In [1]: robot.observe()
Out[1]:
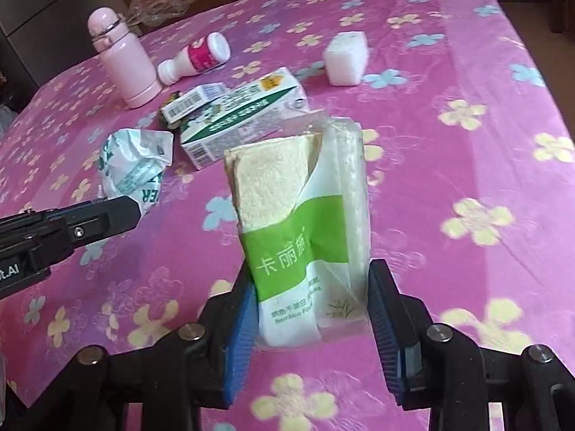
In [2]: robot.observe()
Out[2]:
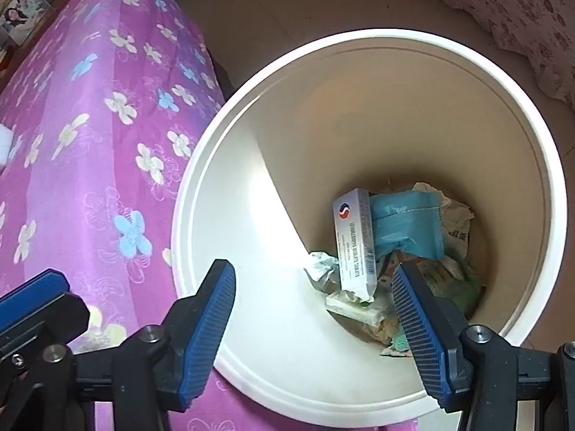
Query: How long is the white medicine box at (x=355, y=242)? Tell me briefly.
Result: About 12.2 centimeters.
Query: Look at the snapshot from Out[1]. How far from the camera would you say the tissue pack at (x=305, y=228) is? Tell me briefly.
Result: It's 10.8 centimeters away.
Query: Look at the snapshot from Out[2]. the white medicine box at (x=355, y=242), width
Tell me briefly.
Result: Just about 4.1 centimeters.
